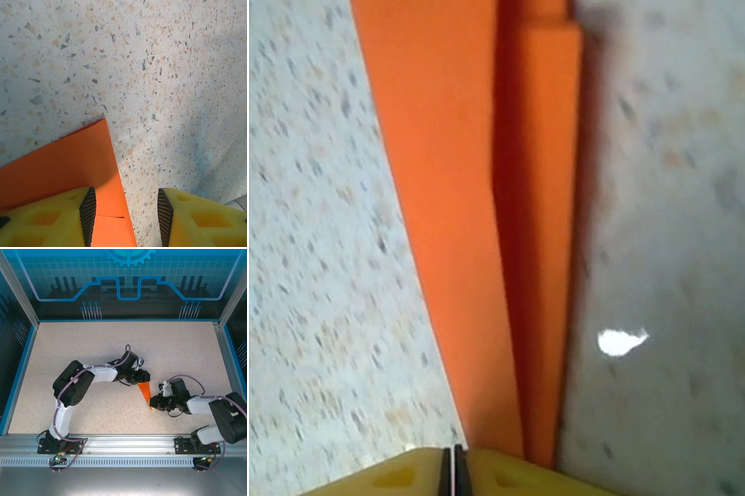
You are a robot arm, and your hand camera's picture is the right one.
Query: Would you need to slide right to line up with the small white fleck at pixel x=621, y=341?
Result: yep
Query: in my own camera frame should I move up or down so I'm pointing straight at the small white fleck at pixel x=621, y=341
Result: That's a move up.
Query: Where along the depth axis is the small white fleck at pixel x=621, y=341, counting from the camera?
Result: It's about 0.073 m away.
